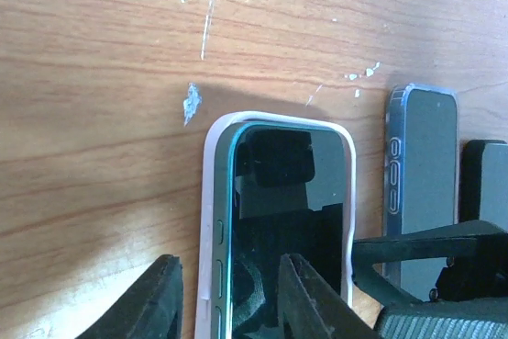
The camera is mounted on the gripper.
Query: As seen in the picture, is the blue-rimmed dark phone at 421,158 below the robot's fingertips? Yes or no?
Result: no
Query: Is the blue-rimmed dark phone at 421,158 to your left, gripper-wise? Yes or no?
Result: no
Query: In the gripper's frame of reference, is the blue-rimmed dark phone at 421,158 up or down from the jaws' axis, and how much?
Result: 21 mm down
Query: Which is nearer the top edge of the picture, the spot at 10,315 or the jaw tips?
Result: the jaw tips
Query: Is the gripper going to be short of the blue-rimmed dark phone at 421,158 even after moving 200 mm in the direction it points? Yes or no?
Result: no
